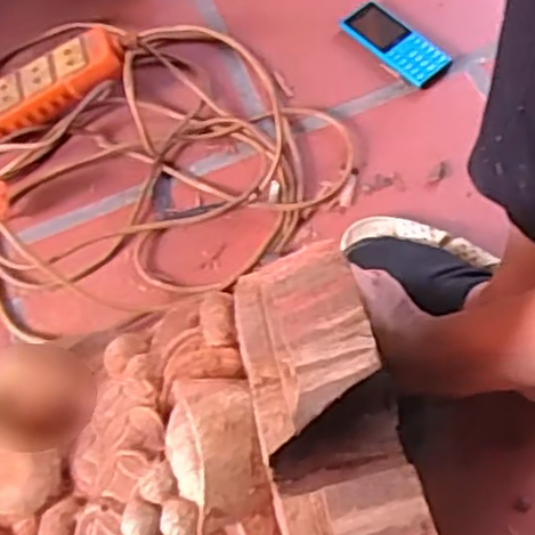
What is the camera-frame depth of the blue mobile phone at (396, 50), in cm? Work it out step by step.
Opposite edges: (353, 11), (440, 78)
Actual size across the line of sight ≈ 11.9 cm
Size in the image = √((440 − 353)² + (78 − 11)²) = 110 px
Focal length ≈ 790 px
Distance = focal length × actual size / size in the image = 790 × 11.9 / 110 = 85.5 cm
